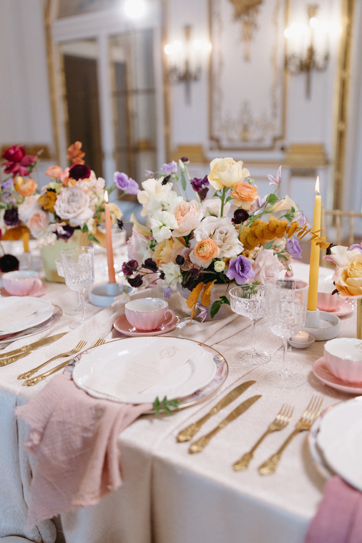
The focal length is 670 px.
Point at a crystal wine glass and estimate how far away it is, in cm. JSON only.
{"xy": [286, 323], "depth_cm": 125.9}
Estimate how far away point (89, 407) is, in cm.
118.9
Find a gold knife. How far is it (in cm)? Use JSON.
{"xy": [213, 411], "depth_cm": 119.6}
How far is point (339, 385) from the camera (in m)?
1.25
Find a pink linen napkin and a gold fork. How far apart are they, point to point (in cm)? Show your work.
Pink linen napkin: pixel (73, 447), depth ≈ 116.4 cm
Gold fork: pixel (55, 369), depth ≈ 135.2 cm
Gap in the image plane ≈ 12.7 cm
Depth gap = 135.2 − 116.4 = 18.8 cm
Straight-line distance = √(gap in the image plane² + depth gap²) = √(12.7² + 18.8²) = 22.7 cm
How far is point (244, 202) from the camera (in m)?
1.49
